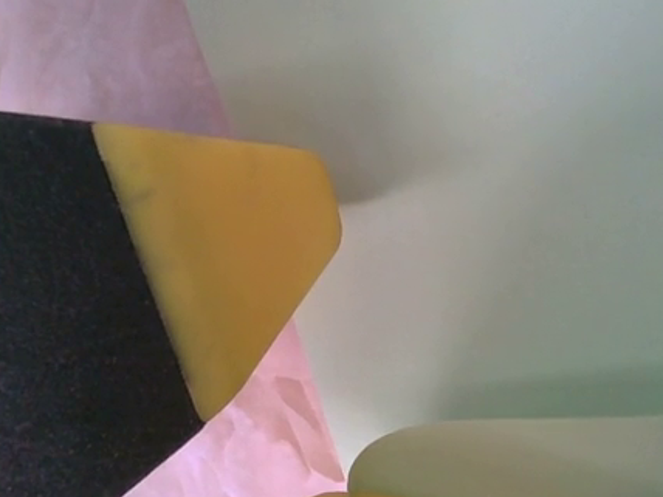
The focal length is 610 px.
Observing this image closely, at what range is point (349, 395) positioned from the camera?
0.113 metres

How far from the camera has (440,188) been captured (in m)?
0.093

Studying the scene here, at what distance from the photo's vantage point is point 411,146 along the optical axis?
9.6cm

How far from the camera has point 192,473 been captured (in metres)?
0.160

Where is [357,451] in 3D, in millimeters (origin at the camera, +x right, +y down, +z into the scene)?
(5, 39, 114)

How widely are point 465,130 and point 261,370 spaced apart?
0.071 metres

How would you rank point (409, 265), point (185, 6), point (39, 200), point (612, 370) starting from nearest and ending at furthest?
point (39, 200) → point (612, 370) → point (409, 265) → point (185, 6)

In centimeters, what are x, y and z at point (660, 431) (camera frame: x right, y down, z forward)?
(3.9, 2.2, 7.0)

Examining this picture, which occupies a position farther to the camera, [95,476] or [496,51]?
[496,51]

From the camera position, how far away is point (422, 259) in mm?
97

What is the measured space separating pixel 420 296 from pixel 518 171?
0.026 metres

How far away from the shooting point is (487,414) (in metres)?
0.092

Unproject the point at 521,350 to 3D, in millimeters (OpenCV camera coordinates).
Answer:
(27, 15, 86)

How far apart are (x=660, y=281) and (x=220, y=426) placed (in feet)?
0.354

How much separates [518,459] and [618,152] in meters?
0.041

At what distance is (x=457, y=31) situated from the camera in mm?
87

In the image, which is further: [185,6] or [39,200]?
[185,6]

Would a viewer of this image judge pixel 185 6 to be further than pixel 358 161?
Yes

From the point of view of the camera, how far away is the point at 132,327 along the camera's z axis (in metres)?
0.060

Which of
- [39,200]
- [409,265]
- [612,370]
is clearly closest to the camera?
[39,200]

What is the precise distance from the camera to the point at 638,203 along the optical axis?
73 millimetres
